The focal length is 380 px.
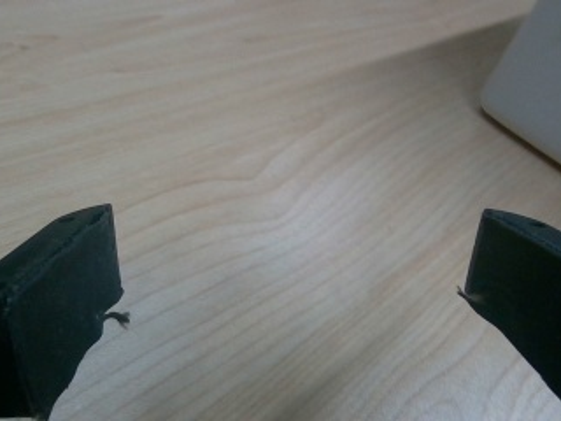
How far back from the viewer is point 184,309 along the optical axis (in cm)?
13.4

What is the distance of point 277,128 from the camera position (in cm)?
20.5

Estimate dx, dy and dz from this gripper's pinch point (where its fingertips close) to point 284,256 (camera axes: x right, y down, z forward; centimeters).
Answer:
(-0.1, 1.1, 4.1)

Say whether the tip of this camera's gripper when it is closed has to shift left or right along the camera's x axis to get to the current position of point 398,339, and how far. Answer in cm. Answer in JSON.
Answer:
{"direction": "right", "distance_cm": 4.0}

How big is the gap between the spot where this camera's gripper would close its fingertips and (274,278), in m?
0.039

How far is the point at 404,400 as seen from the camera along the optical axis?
0.417ft

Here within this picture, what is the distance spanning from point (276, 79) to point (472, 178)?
125 millimetres

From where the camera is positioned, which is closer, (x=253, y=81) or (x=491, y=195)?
(x=491, y=195)

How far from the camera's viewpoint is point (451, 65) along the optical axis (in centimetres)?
28.0

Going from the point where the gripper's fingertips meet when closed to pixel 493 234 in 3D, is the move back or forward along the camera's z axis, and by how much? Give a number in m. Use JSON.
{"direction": "back", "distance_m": 0.027}

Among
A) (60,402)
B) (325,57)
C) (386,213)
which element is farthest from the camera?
(325,57)

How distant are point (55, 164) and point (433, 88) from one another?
23.0 centimetres

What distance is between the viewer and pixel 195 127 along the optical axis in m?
0.196

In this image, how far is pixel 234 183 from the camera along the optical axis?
175 mm

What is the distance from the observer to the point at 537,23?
0.204 meters

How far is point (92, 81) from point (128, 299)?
5.44 inches

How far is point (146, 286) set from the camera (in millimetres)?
137

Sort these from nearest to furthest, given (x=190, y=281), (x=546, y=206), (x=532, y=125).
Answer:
(x=190, y=281)
(x=546, y=206)
(x=532, y=125)

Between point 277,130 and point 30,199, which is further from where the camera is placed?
point 277,130

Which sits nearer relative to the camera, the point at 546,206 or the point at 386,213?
the point at 386,213

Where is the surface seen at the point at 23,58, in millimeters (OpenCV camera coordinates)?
(-150, -89, 212)

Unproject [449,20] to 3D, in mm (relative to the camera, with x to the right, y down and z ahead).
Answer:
(144, -162, 332)

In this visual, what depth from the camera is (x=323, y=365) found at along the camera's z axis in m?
0.130

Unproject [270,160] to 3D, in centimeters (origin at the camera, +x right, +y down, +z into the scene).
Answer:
(-0.5, -2.5, 18.8)

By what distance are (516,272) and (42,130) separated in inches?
7.81

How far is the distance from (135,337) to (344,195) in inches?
4.28

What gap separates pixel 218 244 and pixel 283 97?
110 mm
